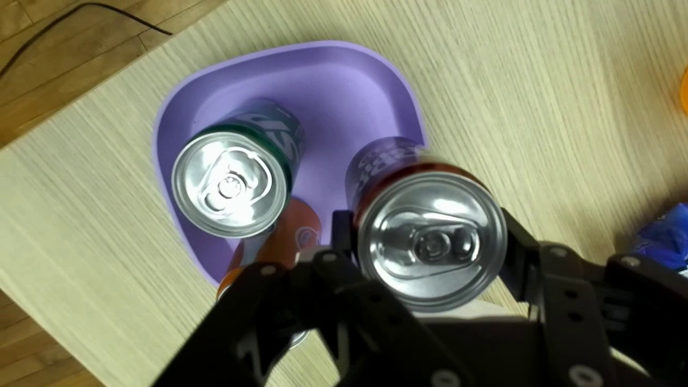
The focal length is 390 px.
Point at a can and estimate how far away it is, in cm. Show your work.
Location: (235, 168)
Edge pixels: (195, 136), (287, 199)
Size in pixels = √((287 − 195)² + (199 − 136)²) = 112 px
Real size ≈ 5.0 cm
Depth = focal length × real size / size in pixels = 390 × 5.0 / 112 = 17.4 cm
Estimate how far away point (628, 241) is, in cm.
33.2
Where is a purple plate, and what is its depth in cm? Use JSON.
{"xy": [330, 79], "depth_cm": 27.4}
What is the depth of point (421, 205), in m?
0.135
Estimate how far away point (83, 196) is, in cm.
30.0
